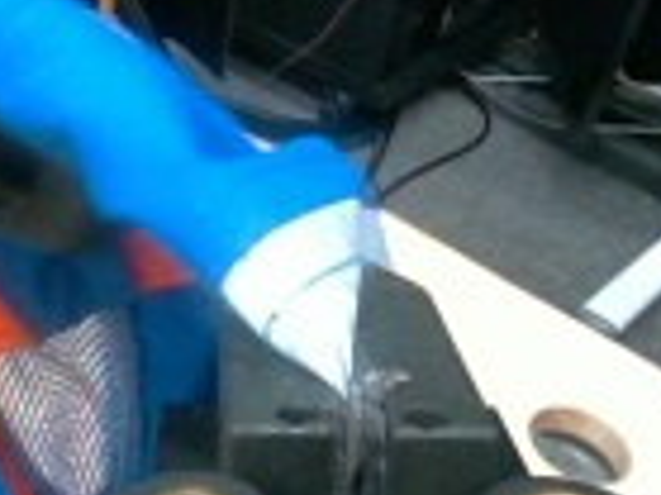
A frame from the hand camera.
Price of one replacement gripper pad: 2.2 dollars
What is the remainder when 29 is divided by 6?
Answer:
The remainder is 5
am i right that pixel (444, 235) is further from camera than pixel (406, 97)
Reply YES or NO.
Answer:
NO
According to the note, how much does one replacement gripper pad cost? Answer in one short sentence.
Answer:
One replacement gripper pad costs 2.2 dollars.
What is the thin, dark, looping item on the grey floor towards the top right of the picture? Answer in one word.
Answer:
Cable
What distance separates the point at (301, 278) from the camera?
Answer:
Roughly 0.10 m
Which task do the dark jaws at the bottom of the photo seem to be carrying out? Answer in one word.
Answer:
Grasping
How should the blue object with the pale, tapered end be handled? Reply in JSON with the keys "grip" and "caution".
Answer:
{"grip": "hold it firmly but gently", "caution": "avoid crushing the tapered end"}
